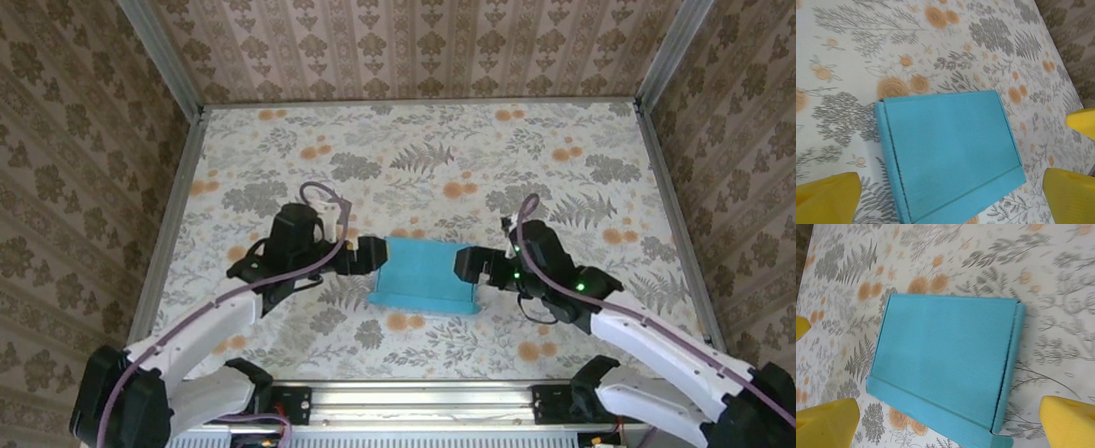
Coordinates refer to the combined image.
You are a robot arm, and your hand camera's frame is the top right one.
Please verify whether the lens is less than 0.1 m from the box near (950, 149). (Y/N)

N

For the point at (1026, 64) and the point at (895, 195), how much farther from the camera is the first, in m? Use a full sentence.

The camera's distance to the point at (1026, 64) is greater than its distance to the point at (895, 195) by 0.275 m.

camera to the point at (831, 179) distance pls
[m] Use a full sentence.

Judging by eye, the point at (831, 179) is 0.084 m from the camera.

What's the camera depth reading for the point at (973, 164), in m? Use a full sentence.

The camera sees the point at (973, 164) at a depth of 0.236 m.

i need the depth for the point at (920, 134)
[m] Use a full sentence.

Measured from the camera, the point at (920, 134) is 0.207 m away.

Measure the point at (1026, 64) to the box near (950, 149), straight line. [m] Use a full sentence.

The segment joining the point at (1026, 64) and the box near (950, 149) has a length of 0.346 m.

Give me the range from the camera to the point at (814, 73). [m] Use a full sentence.

The camera sees the point at (814, 73) at a depth of 0.191 m.

If I'm looking through this camera, how far away is the point at (926, 97), in m? Use a full sentence.

Looking through the camera, the point at (926, 97) is about 0.226 m away.

